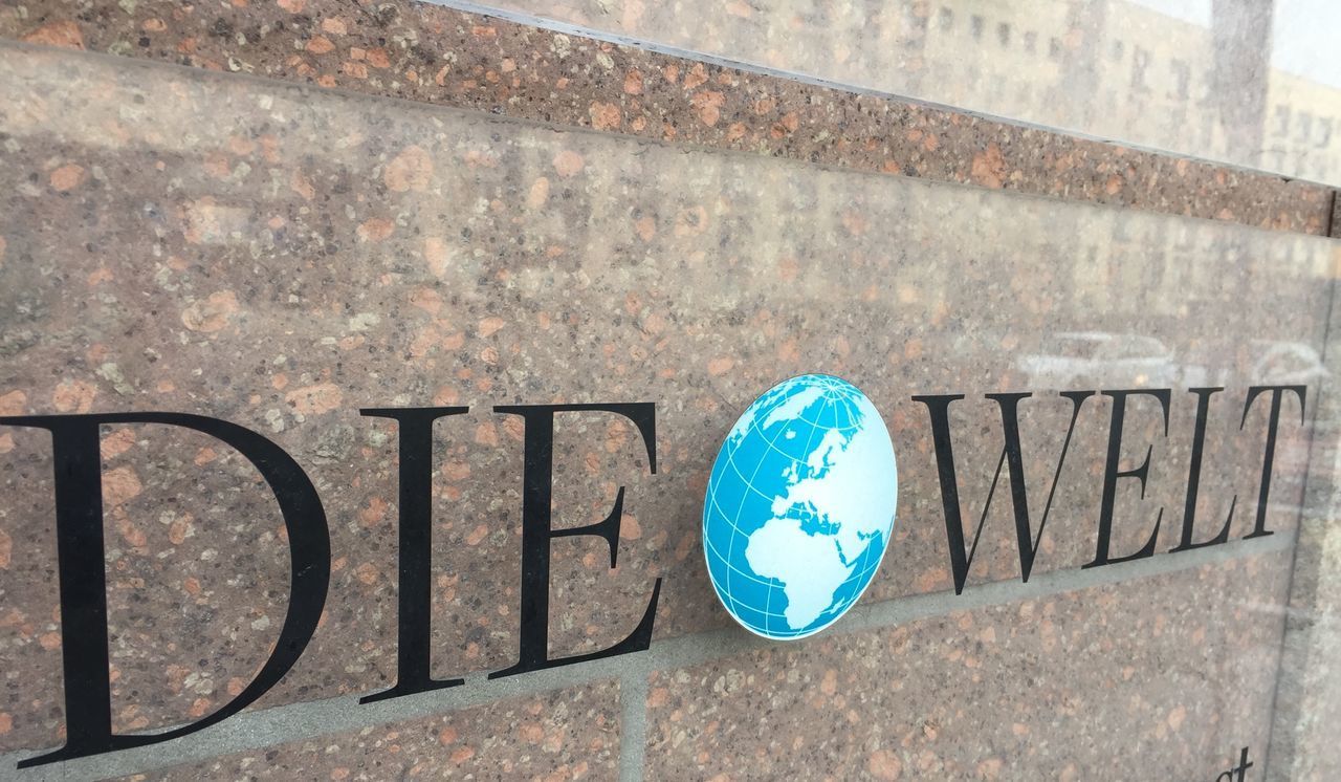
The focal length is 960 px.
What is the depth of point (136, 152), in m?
0.509
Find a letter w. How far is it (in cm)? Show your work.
Pixel: (1005, 459)
Opposite edges: (959, 593), (1005, 394)
Apparent span = √((1005 - 959)² + (593 - 394)²) = 204 px
True span ≈ 17.0 cm
Distance = focal length · true span / apparent span = 960 · 17.0 / 204 = 80.0 cm
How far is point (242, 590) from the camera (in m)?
0.551
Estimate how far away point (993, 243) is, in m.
0.780
